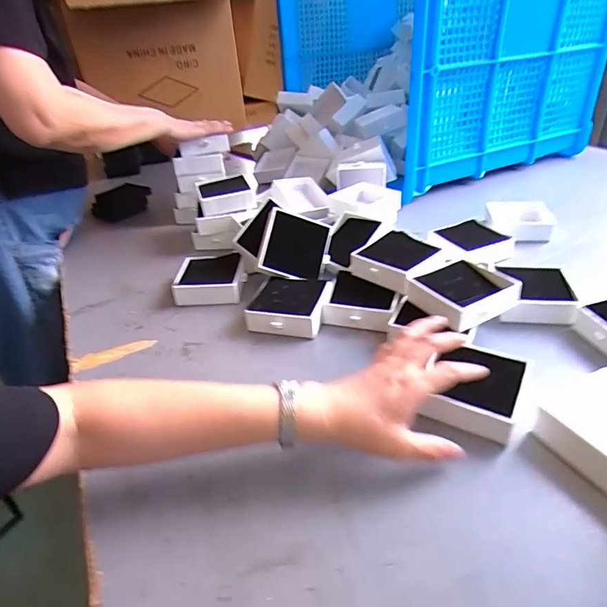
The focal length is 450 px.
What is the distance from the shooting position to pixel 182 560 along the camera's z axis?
0.335 meters

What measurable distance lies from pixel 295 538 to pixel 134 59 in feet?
7.453

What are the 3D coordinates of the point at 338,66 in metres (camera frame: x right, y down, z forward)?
(0.105, -0.709, 1.339)

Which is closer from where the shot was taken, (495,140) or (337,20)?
(495,140)

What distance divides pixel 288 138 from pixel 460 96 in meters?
0.393

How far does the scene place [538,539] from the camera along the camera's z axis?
329 millimetres

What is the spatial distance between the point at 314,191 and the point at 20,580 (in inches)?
53.85

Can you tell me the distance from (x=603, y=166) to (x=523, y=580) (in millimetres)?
1074

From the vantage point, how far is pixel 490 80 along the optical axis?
0.882 m

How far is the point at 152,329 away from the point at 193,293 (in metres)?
0.074

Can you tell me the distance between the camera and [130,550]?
0.343 m

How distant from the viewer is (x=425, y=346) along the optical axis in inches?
15.99

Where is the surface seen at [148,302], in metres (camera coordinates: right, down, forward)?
(-0.230, -0.001, 0.664)

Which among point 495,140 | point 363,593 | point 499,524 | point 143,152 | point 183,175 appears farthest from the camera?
point 143,152

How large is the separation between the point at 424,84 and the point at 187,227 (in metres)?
0.520

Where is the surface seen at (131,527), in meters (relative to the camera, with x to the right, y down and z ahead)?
(-0.138, 0.180, 0.359)

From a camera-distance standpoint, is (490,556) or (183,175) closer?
(490,556)

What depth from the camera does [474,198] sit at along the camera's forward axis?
98.5 centimetres

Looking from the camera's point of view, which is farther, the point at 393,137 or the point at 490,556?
the point at 393,137

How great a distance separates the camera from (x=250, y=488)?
0.386 meters

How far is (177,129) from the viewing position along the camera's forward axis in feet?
2.537

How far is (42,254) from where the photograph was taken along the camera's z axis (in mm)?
729

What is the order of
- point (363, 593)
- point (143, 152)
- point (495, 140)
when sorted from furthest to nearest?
point (143, 152) → point (495, 140) → point (363, 593)
